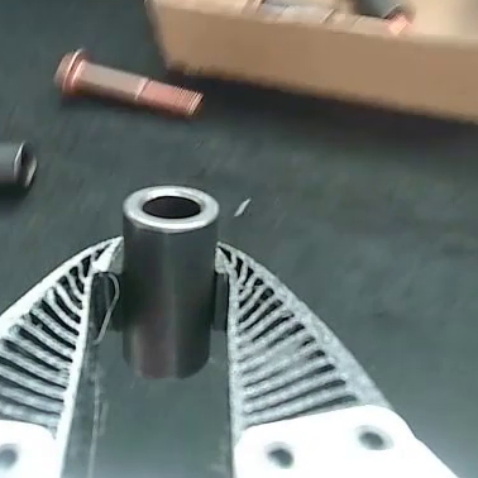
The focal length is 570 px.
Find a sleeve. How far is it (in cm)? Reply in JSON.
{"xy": [168, 291], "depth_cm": 11.5}
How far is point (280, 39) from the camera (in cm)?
24.9
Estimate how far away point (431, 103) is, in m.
0.24
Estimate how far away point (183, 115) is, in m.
0.28
